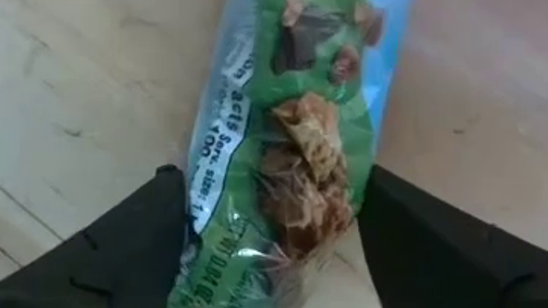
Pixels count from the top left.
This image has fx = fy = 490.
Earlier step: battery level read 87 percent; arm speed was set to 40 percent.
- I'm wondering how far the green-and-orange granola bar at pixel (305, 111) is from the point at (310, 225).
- 21 mm.
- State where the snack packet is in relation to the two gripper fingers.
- The snack packet is between the two gripper fingers.
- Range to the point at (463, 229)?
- 78 mm.
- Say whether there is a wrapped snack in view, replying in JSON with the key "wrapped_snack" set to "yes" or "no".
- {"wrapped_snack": "yes"}
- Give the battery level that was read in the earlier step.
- 87 percent
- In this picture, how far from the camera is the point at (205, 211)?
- 93 mm.
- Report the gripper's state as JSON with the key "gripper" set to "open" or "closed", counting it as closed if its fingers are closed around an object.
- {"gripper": "closed"}
